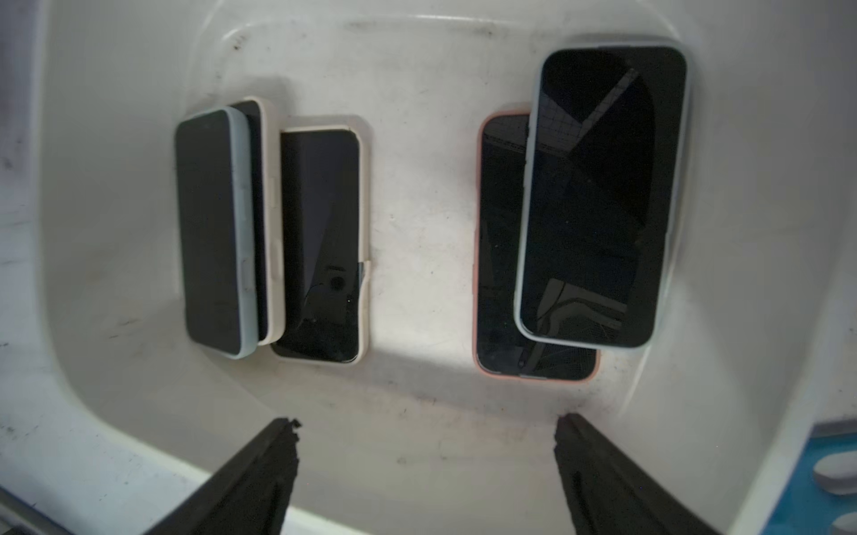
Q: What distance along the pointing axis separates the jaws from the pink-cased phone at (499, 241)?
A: approx. 4.1 in
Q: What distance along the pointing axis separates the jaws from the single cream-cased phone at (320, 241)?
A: approx. 4.8 in
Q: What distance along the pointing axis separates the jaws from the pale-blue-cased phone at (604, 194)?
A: approx. 3.9 in
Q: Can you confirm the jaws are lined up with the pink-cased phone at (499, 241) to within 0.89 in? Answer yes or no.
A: no
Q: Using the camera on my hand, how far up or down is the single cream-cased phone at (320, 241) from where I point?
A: 0.4 in up
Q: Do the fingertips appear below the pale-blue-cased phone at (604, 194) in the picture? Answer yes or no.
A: yes
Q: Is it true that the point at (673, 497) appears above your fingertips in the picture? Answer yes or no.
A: no
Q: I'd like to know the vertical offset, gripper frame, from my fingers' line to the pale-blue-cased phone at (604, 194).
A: 1.8 in up
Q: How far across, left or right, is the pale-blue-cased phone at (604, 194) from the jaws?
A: 3.8 in right
